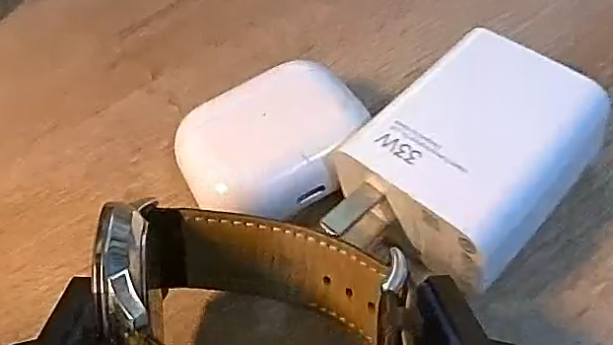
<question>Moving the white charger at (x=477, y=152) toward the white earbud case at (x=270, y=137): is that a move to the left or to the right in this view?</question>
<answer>left</answer>
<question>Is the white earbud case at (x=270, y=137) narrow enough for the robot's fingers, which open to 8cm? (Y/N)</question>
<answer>Y.</answer>
